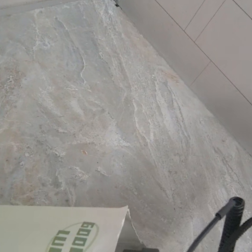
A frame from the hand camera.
the point at <218, 107> depth: 769 mm
depth margin the point at <150, 80> over the point at <40, 103>: 165 mm
depth at the point at <172, 125>: 620 mm
the point at <238, 40> depth (from camera): 684 mm
the point at <104, 132> camera depth: 529 mm
camera range to the point at <6, 242>: 178 mm
range the point at <172, 125> to the point at <104, 132>: 164 mm
